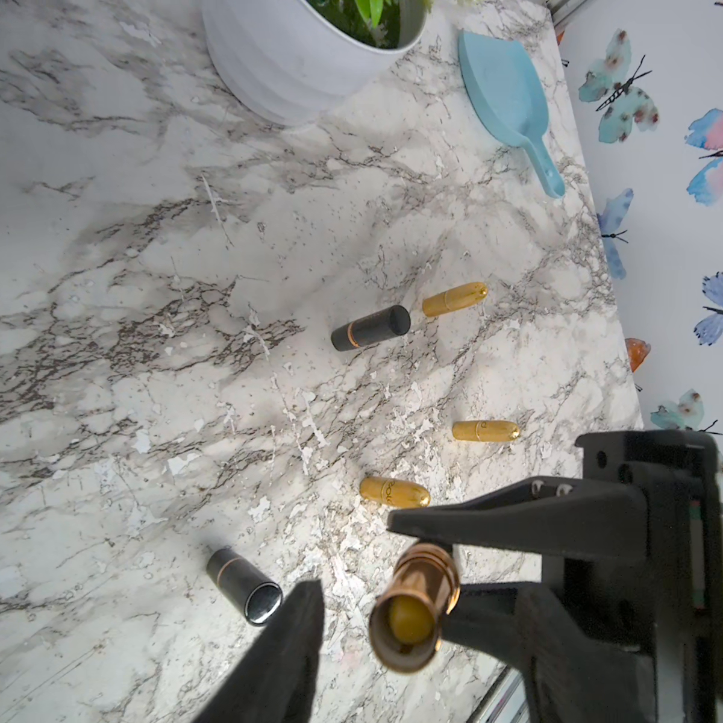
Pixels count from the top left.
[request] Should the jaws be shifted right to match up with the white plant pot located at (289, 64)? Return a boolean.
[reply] False
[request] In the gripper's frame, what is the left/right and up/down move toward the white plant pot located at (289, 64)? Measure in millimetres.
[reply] Left by 76 millimetres and up by 131 millimetres.
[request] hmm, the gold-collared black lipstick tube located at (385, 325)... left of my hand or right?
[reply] Left.
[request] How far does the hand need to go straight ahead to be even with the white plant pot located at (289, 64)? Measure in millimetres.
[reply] 229 millimetres.
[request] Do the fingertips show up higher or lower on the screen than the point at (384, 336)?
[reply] Lower.
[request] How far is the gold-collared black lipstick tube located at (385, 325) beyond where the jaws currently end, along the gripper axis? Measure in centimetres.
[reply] 19.4 centimetres.
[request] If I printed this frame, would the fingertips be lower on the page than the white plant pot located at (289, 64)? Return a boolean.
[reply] True.
